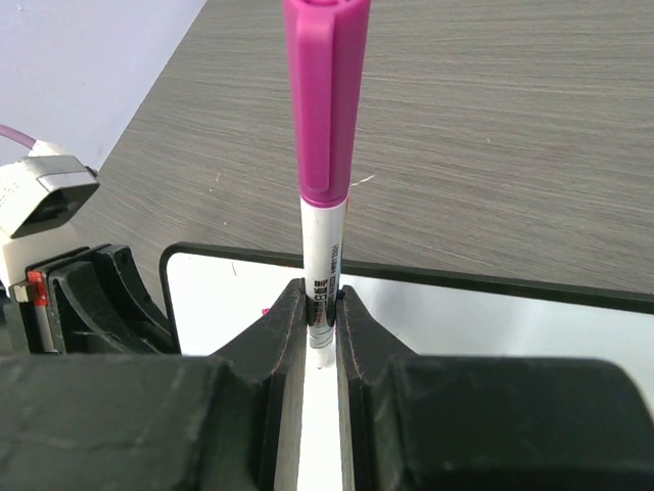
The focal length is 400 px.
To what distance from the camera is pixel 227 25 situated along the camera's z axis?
0.584 m

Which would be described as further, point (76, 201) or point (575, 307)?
point (76, 201)

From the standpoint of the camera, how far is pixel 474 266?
0.987ft

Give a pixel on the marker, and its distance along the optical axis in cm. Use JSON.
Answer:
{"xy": [325, 153], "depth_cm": 7.6}

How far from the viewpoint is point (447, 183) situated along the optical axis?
336mm

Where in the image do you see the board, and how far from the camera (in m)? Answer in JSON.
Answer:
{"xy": [220, 292], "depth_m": 0.216}

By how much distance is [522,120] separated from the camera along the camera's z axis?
327 mm

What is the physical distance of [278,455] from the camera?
6.6cm

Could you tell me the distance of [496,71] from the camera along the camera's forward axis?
1.166 ft

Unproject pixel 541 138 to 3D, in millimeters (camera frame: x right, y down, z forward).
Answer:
(169, -84, 315)

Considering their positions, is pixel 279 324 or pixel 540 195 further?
pixel 540 195

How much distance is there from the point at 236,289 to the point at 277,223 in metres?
0.196

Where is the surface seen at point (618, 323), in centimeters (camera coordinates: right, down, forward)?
(9.6, 2.6, 13.0)

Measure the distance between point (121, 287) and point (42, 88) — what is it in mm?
461

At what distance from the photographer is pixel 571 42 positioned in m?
0.333

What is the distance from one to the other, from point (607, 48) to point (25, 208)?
0.422 meters

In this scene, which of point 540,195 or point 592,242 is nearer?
point 592,242

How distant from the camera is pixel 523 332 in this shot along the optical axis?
0.484 feet

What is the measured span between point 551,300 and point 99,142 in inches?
26.64
